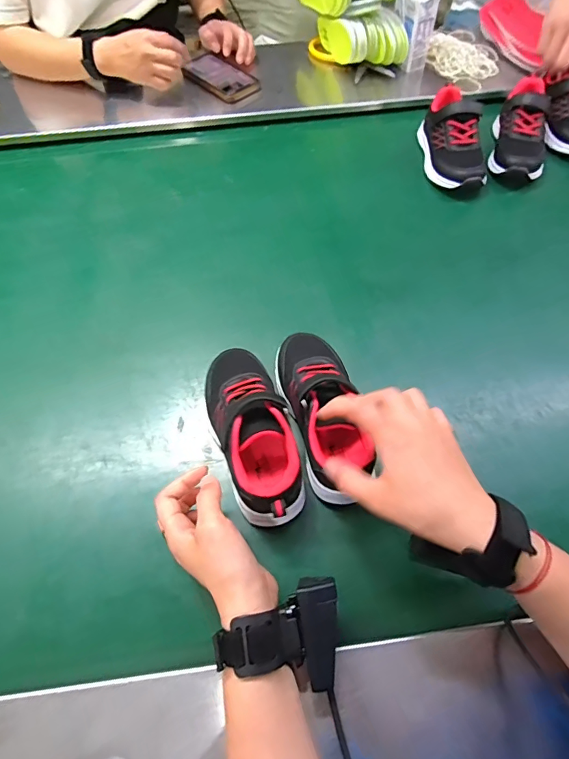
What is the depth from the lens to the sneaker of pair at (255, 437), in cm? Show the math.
Opposite edges: (226, 349), (285, 524)
Real size across the view ≈ 18.3 cm
Size in pixels = sqrt((285 - 226)^2 + (524 - 349)^2) = 185 px
Focal length ≈ 430 px
Depth = focal length * real size / size in pixels = 430 * 18.3 / 185 = 42.5 cm
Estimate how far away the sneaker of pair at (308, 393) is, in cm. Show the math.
Opposite edges: (297, 333), (353, 503)
Real size across the view ≈ 18.1 cm
Size in pixels = sqrt((353 - 297)^2 + (503 - 333)^2) = 179 px
Depth = focal length * real size / size in pixels = 430 * 18.1 / 179 = 43.5 cm
